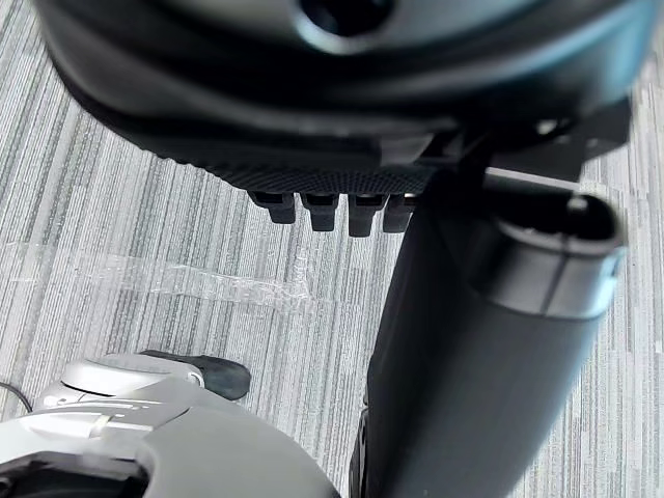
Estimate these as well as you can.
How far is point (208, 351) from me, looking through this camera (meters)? 0.560
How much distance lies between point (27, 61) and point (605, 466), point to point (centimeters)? 159.7
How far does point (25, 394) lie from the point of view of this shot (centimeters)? 48.6
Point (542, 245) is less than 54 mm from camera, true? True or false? true
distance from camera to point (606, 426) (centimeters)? 81.1
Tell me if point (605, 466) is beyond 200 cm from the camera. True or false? false
